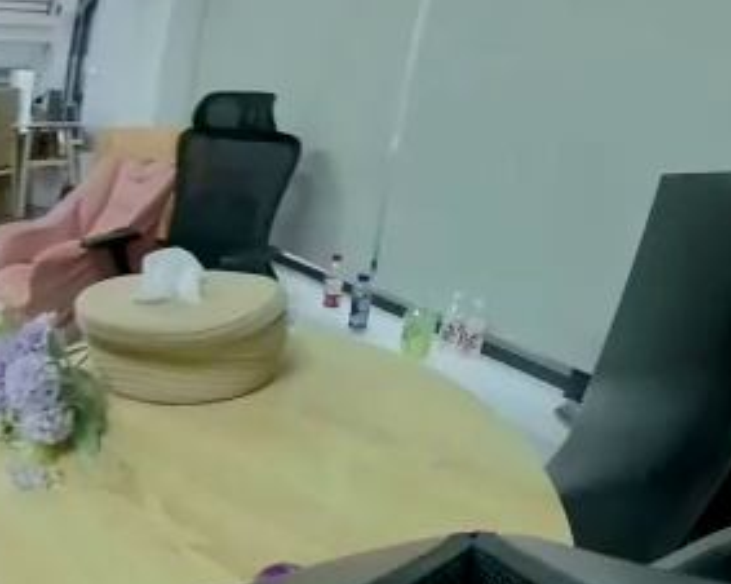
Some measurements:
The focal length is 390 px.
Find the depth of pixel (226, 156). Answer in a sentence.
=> In camera coordinates, pixel (226, 156) has a depth of 1498 millimetres.
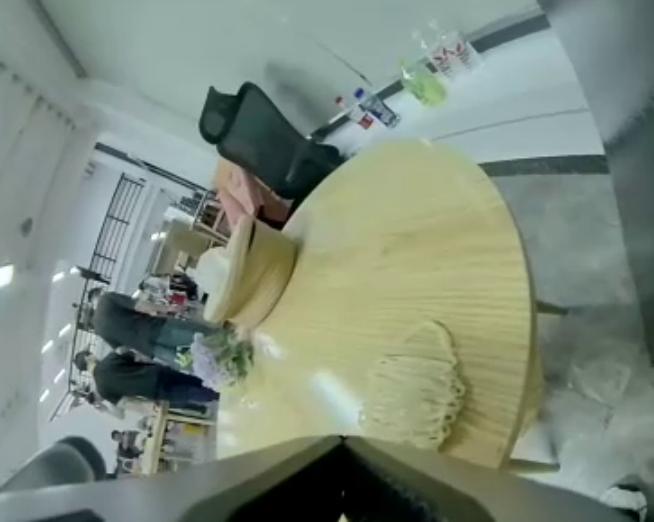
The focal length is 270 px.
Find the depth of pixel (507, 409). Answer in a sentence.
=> In camera coordinates, pixel (507, 409) has a depth of 108 millimetres.
